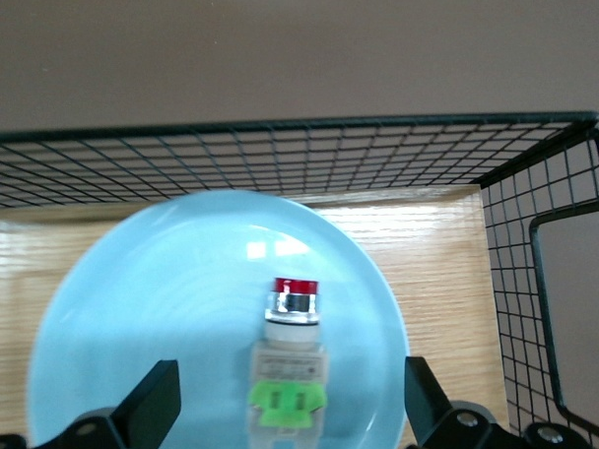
Operator: Say whether the red button @ (287, 371) is less than 7 centimeters from the pincer tips. Reply YES or NO.
Robot: YES
